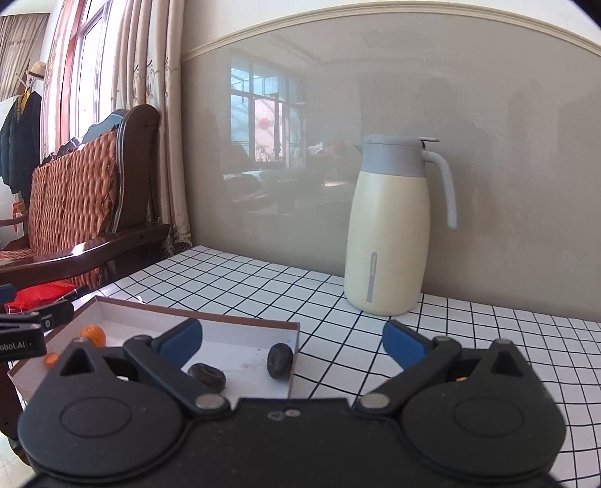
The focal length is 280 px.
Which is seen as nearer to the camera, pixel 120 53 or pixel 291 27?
pixel 291 27

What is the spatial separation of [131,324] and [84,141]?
89.0 cm

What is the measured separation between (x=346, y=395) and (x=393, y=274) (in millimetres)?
190

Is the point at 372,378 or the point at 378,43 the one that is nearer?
the point at 372,378

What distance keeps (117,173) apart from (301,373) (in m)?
0.659

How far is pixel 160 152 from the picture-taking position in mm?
674

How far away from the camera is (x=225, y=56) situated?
1.836 feet

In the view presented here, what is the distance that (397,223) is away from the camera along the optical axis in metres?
0.371

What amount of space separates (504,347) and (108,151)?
85.4cm

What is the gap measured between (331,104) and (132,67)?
25.78 inches

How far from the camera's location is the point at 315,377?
1.011ft

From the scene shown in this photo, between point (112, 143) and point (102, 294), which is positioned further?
point (112, 143)

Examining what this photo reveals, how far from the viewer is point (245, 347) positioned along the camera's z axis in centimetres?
35.2

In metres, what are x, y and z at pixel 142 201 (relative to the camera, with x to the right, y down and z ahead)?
(-0.405, -0.147, 0.668)

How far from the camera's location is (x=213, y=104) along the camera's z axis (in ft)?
2.034

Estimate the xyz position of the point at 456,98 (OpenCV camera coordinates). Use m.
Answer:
(0.286, -0.274, 0.373)

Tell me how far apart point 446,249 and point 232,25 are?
731 millimetres

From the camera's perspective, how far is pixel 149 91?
0.631 m

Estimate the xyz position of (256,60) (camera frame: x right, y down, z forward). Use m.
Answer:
(-0.083, -0.449, 0.529)

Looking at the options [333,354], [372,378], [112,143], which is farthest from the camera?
[112,143]

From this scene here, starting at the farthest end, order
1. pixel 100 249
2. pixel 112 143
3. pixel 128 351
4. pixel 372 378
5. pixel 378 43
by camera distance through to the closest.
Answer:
1. pixel 112 143
2. pixel 100 249
3. pixel 378 43
4. pixel 372 378
5. pixel 128 351

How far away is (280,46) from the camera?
1.615 ft

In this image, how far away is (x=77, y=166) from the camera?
0.749 metres
